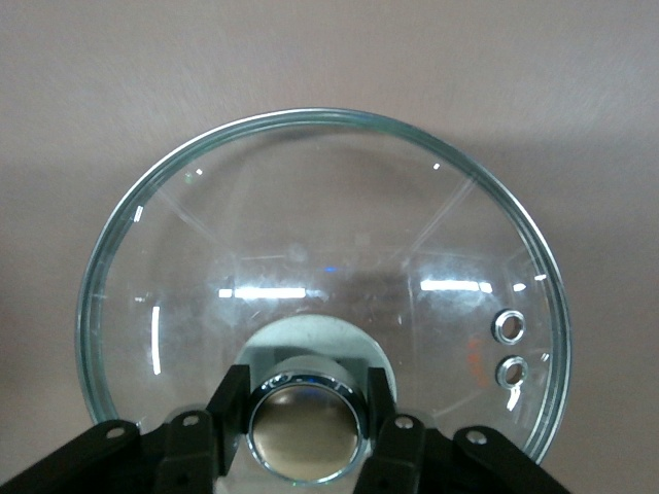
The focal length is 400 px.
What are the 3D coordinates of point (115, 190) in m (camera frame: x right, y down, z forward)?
(-0.127, -0.035, 0.232)

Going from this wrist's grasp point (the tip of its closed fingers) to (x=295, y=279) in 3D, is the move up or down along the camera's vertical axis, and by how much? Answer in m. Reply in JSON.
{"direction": "up", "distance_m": 0.045}

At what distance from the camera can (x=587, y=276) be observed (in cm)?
24.1

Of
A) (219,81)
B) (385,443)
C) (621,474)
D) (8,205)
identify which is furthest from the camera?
(621,474)

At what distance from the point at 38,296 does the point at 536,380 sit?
31.3cm

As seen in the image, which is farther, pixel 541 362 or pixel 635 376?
pixel 635 376

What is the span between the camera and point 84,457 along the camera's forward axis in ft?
0.318

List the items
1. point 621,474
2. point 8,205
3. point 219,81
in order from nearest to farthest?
1. point 219,81
2. point 8,205
3. point 621,474

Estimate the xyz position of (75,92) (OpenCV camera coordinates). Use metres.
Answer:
(-0.141, -0.088, 0.218)

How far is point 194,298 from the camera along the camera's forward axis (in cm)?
24.4

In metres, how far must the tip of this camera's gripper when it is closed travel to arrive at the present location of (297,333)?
0.029

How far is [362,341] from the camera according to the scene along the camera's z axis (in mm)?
177

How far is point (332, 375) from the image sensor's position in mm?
146

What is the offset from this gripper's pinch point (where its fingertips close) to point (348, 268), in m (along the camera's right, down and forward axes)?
(0.020, -0.052, 0.079)

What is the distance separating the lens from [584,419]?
269mm

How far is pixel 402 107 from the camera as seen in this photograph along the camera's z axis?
217mm

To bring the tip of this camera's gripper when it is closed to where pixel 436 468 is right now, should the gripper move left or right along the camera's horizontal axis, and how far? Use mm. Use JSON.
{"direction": "right", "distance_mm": 38}

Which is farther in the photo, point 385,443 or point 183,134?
point 183,134

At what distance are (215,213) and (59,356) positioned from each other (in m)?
0.149

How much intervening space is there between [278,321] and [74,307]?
0.158 metres

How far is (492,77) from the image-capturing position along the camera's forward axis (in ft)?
0.696

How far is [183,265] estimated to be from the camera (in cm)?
23.8

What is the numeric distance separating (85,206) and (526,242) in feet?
0.820

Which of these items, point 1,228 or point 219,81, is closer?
point 219,81

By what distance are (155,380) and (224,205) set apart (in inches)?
4.70

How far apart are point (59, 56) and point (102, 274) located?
0.121 m

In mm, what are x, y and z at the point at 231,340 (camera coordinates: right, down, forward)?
(-63, 55, 248)
